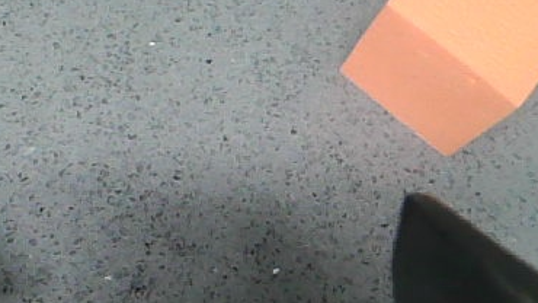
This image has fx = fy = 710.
(1) What's the horizontal offset of the orange cube from the tool tip in this view?
Solution: right: 103 mm
